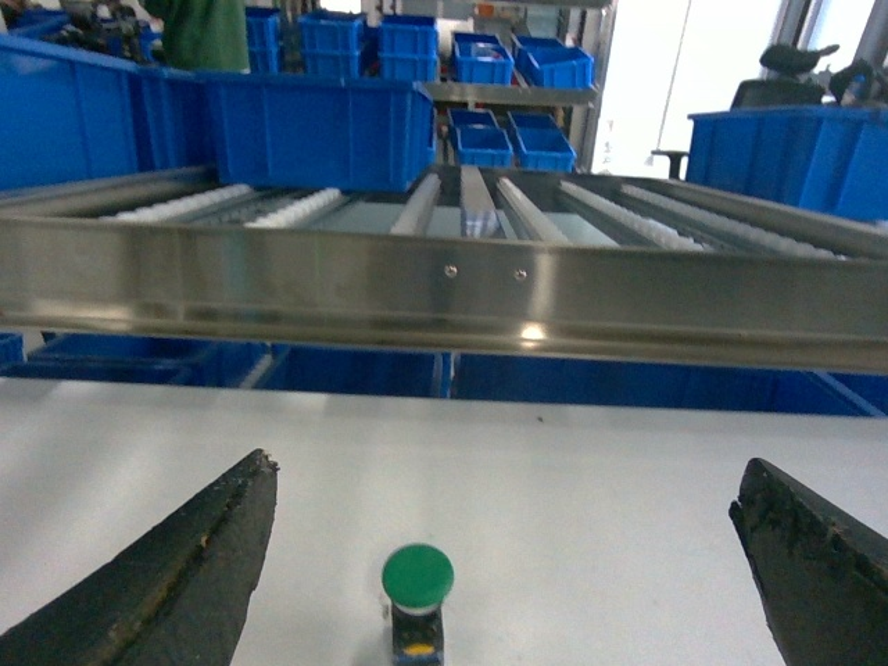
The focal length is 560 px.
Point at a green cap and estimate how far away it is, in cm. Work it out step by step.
Position in the image: (418, 572)
Edge pixels: (382, 576), (453, 576)
Span in pixels = 453 - 382 = 71 px
Actual span ≈ 3.6 cm
Depth = focal length · actual span / span in pixels = 560 · 3.6 / 71 = 28.4 cm
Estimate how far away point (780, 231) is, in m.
0.818
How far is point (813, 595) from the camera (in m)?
0.080
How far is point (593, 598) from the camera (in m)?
0.363
